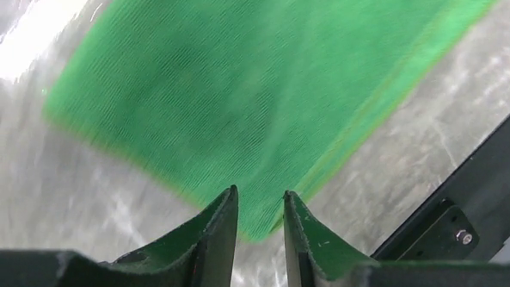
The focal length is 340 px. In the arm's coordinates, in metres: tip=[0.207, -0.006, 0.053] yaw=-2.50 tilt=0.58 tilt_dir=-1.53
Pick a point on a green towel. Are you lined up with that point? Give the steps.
Green towel: pixel (242, 66)
Going straight down, the gripper lands at: (233, 154)
Offset right in the image ~ 0.007 m
Offset up in the image ~ 0.049 m
Image right, in the arm's axes = (cos(yaw), sin(yaw)) = (cos(-2.50), sin(-2.50)) = (-0.801, -0.598)
Image up, in the arm's axes = (-sin(yaw), cos(yaw)) = (0.598, -0.801)
Move = offset right * image right + offset up * image up = 0.007 * (-0.801, -0.598) + 0.049 * (0.598, -0.801) = (0.024, -0.043) m
Target = tip + move = (0.207, -0.006) + (0.024, -0.043) = (0.231, -0.049) m
Length of the move = sqrt(0.024**2 + (-0.043)**2) = 0.049 m
Lined up (within 0.02 m)? 0.049 >= 0.02, so no
